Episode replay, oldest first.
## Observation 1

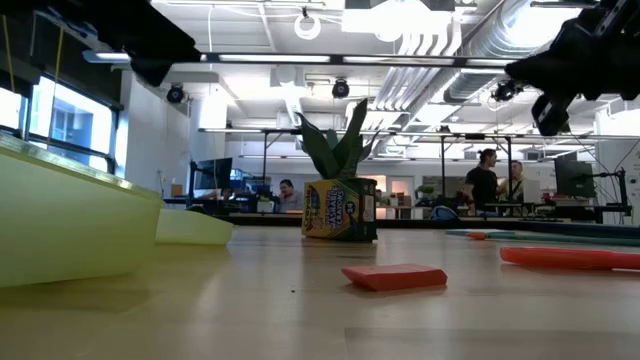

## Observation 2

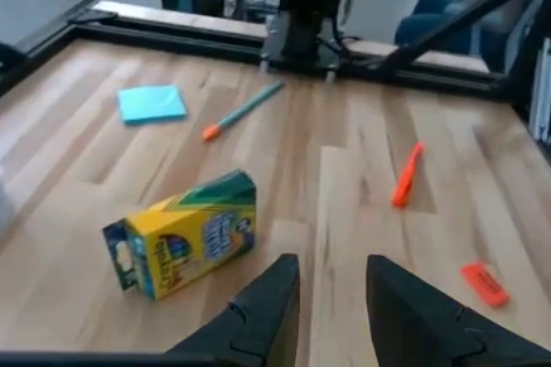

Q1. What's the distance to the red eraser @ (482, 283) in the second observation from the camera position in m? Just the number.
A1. 0.383

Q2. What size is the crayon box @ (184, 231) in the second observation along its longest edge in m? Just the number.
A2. 0.121

